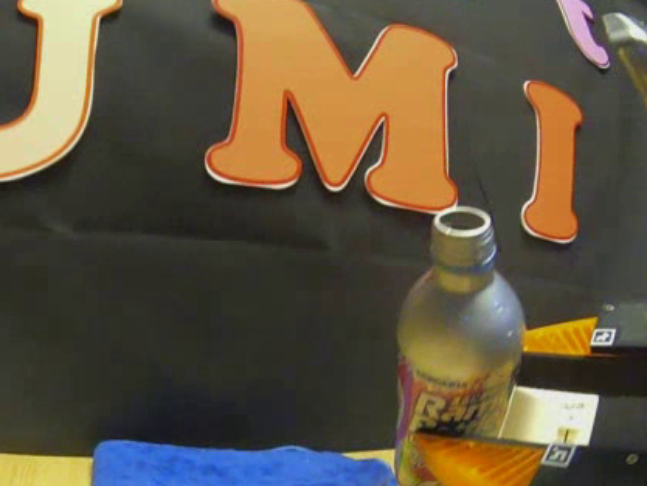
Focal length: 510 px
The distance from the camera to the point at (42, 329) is 506 millimeters.
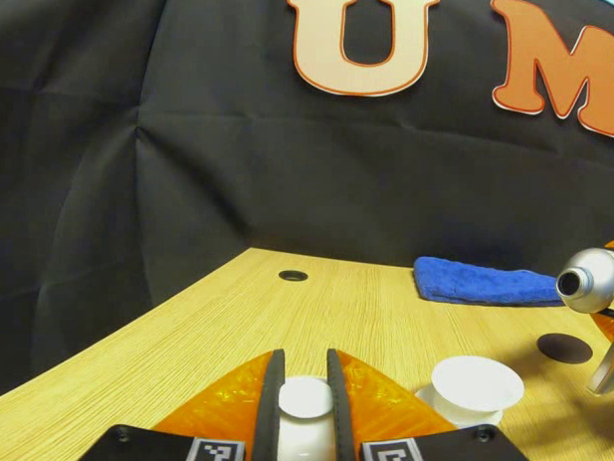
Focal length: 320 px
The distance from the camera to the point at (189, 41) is 577 millimeters.
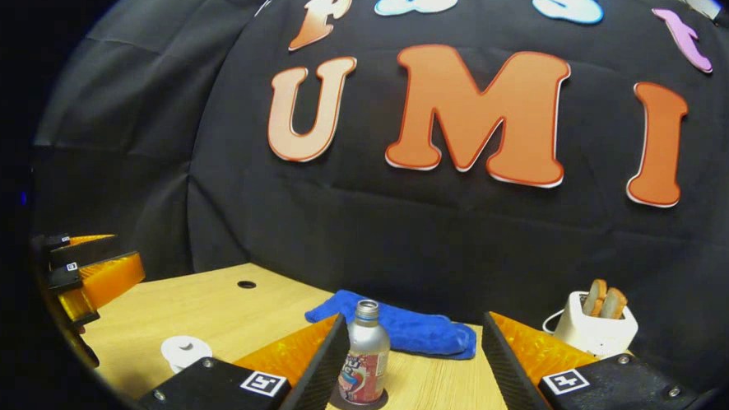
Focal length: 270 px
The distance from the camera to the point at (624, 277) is 261 millimeters.
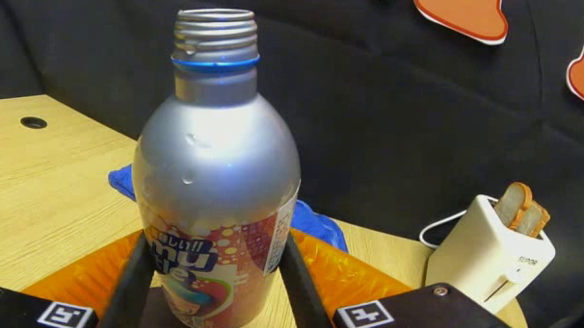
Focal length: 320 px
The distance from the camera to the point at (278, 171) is 96 millimeters.
